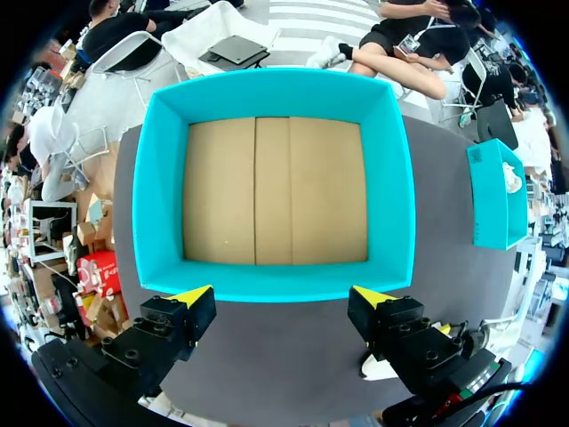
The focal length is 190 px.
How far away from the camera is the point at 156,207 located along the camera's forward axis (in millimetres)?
249

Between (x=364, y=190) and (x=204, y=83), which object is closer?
(x=204, y=83)

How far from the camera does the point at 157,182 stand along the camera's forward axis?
0.249 meters

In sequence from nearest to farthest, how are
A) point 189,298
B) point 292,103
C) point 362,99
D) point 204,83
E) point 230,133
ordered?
point 189,298 < point 204,83 < point 362,99 < point 292,103 < point 230,133

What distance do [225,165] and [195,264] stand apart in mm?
192

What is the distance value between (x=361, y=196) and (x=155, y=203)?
0.361 metres

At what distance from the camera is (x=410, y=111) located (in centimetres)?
115.6

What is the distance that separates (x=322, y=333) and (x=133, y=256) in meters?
0.461

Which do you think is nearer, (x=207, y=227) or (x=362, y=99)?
(x=362, y=99)

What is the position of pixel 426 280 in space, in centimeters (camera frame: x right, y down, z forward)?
(35.0, 15.4, 34.3)

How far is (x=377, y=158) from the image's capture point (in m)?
0.283

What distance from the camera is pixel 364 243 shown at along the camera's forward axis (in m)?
0.336

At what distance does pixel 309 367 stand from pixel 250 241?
33.8 cm

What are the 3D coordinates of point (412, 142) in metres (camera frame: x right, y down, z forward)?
(0.306, -0.177, 0.341)

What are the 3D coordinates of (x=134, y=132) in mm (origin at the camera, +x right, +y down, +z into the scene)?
(-380, -217, 333)

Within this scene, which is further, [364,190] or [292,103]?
[364,190]

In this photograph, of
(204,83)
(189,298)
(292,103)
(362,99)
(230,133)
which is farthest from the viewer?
(230,133)

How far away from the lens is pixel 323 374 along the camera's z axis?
34.0 centimetres

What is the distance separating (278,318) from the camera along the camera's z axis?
0.338 metres

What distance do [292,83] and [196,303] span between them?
0.948 feet

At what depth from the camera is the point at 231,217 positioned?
1.089 ft

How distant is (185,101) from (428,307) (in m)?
0.707

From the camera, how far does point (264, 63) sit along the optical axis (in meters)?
1.160
